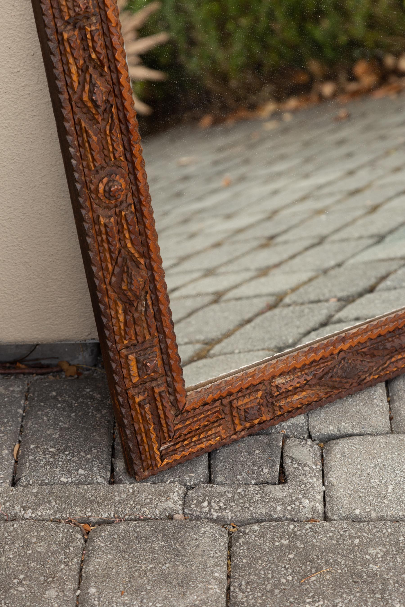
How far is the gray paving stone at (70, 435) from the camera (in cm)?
201.5
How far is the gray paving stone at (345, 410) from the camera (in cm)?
201.5
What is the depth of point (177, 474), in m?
1.945
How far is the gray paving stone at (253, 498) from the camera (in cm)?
188.6
